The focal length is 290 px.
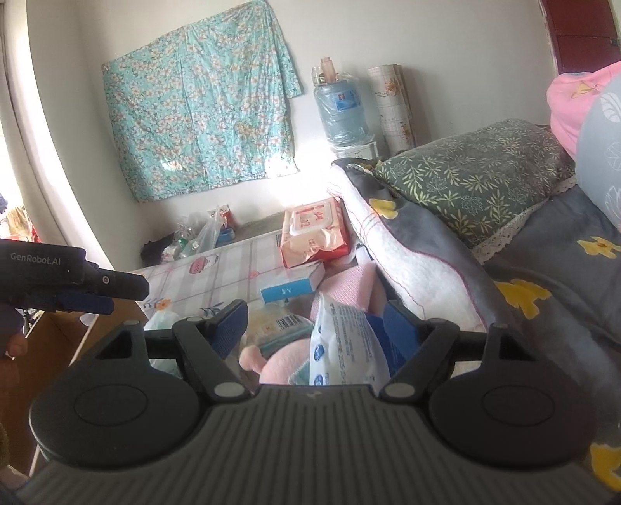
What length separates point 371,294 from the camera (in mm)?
336

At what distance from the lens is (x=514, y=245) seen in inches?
12.92

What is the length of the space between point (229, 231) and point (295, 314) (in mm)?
1706

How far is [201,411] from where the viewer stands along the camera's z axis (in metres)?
0.049

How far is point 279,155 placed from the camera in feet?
6.195

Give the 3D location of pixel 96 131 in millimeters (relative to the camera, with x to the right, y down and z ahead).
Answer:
(-1567, -753, 1539)

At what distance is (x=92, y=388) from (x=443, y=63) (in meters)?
2.254

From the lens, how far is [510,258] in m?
0.316

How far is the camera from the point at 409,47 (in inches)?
62.61

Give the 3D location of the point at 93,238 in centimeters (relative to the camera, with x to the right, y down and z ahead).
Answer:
(-137.1, 1.2, 141.4)

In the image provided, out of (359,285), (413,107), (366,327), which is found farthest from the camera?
(413,107)

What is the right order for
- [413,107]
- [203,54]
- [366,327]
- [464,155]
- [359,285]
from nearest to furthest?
[366,327] < [359,285] < [464,155] < [203,54] < [413,107]

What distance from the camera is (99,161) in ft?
5.104

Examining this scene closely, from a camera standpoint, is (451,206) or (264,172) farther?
(264,172)

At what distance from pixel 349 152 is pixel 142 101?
1482mm

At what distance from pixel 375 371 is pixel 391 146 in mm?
1804

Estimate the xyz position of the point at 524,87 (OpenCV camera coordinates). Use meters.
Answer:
(1.761, -1.246, 1.720)

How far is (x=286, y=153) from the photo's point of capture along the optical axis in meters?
1.887

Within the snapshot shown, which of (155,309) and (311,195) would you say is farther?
(311,195)

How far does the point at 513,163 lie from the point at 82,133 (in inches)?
87.38

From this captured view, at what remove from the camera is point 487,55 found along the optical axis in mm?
1608

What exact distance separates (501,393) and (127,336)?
10.3 centimetres
